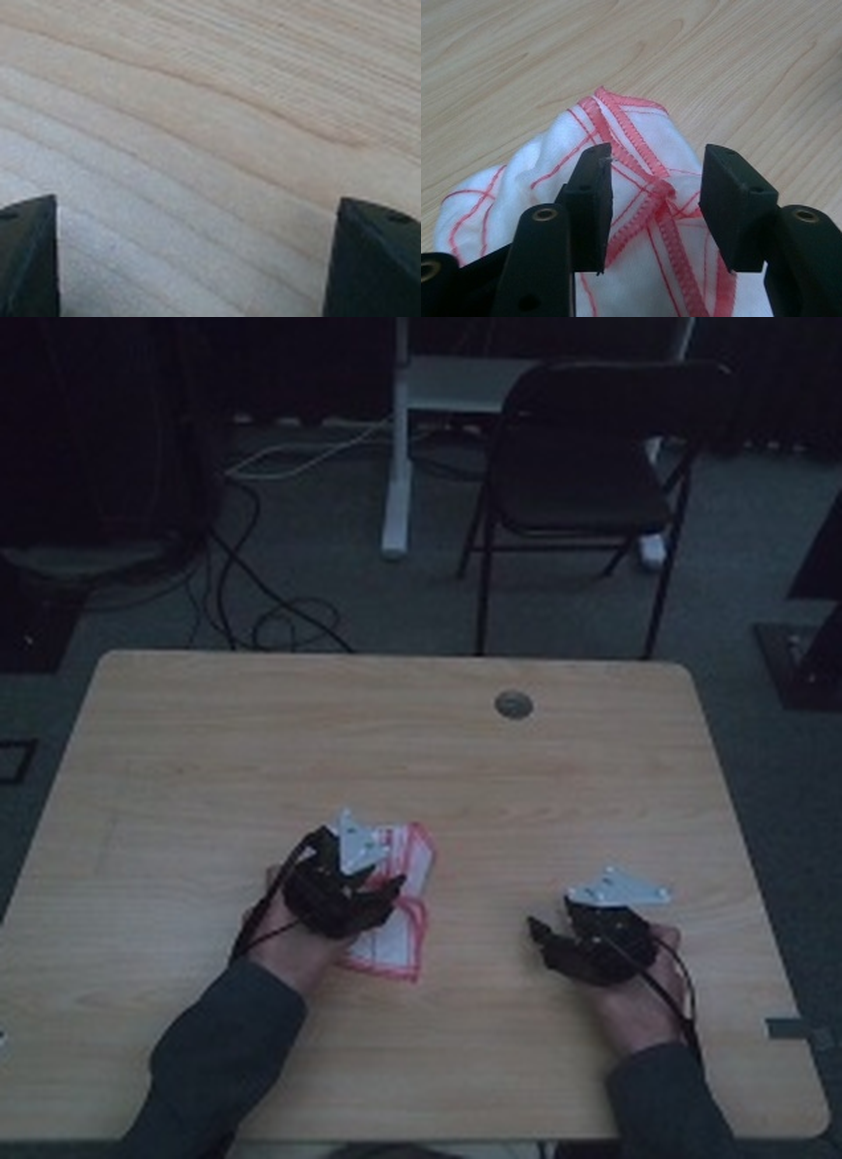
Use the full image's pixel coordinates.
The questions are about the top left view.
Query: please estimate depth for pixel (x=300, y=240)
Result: I'd say 4.7 inches.
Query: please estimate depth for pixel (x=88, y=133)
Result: I'd say 5.1 inches.
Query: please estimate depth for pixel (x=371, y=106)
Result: I'd say 5.5 inches.
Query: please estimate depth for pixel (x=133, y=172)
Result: I'd say 4.9 inches.
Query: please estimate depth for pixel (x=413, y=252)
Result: I'd say 3.2 inches.
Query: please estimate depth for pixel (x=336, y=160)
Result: I'd say 5.1 inches.
